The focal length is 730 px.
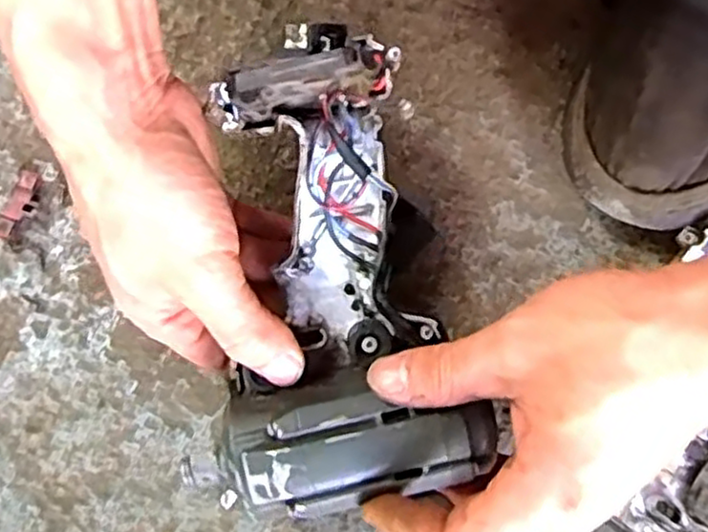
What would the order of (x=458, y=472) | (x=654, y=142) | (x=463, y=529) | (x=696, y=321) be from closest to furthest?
(x=696, y=321) < (x=463, y=529) < (x=458, y=472) < (x=654, y=142)

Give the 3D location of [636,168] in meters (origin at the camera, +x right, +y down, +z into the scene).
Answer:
(0.137, -0.047, 0.353)

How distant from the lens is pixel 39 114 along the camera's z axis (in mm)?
263

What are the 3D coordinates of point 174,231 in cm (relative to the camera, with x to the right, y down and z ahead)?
(-6.8, -1.3, 27.4)

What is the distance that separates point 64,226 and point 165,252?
14.5cm

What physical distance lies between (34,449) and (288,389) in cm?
14.6

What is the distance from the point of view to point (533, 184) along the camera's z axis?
15.72 inches

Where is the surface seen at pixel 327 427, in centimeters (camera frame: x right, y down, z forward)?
(-1.1, 6.6, 29.9)

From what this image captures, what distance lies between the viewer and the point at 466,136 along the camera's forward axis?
40.6 centimetres

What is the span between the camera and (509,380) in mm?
266

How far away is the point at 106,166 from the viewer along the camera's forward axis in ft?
0.882

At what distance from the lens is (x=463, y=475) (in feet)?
1.000

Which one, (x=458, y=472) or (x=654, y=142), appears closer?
(x=458, y=472)

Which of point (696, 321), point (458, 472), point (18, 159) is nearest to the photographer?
point (696, 321)

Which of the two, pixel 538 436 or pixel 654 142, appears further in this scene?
pixel 654 142

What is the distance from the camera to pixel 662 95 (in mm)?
354

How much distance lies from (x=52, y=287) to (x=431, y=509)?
9.14 inches

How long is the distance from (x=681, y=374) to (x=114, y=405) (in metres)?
0.268

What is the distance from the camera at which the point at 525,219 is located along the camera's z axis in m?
0.395

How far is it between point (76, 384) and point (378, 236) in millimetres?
177

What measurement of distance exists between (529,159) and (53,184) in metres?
0.263

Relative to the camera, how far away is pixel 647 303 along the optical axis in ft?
0.803
